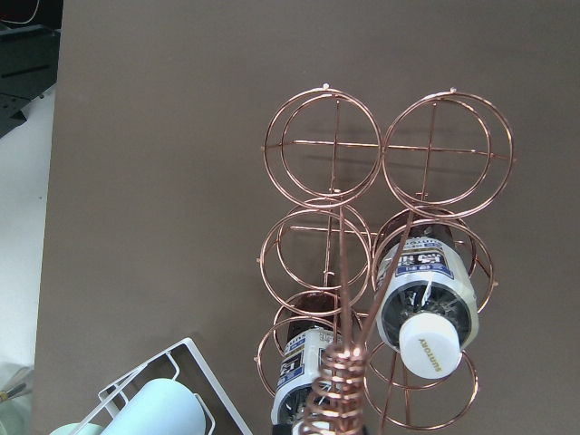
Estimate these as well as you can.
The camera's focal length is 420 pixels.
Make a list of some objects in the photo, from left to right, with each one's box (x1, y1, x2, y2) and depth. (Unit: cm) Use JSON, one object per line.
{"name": "white wire rack", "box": [69, 338, 252, 435], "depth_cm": 48.3}
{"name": "light blue cup", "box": [102, 379, 206, 435], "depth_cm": 36.3}
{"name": "copper wire bottle rack", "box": [256, 84, 515, 435], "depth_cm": 40.9}
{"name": "bottle with white cap", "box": [271, 293, 342, 435], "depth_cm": 33.2}
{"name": "bottle with white cap", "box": [377, 224, 478, 379], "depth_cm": 24.7}

